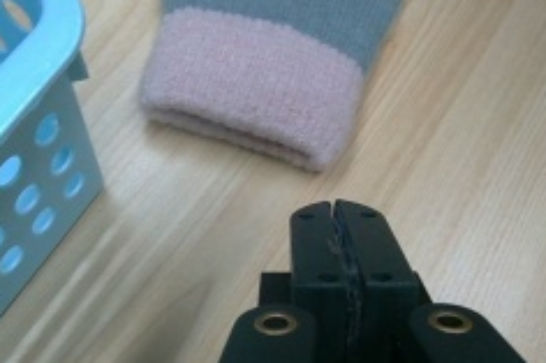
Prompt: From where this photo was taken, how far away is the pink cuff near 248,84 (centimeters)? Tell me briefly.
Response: The range from the camera to the pink cuff near 248,84 is 18.9 cm.

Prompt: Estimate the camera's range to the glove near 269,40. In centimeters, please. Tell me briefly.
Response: The z-distance from the camera to the glove near 269,40 is 19.8 cm.

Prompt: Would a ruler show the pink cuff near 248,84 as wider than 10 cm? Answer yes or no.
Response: No

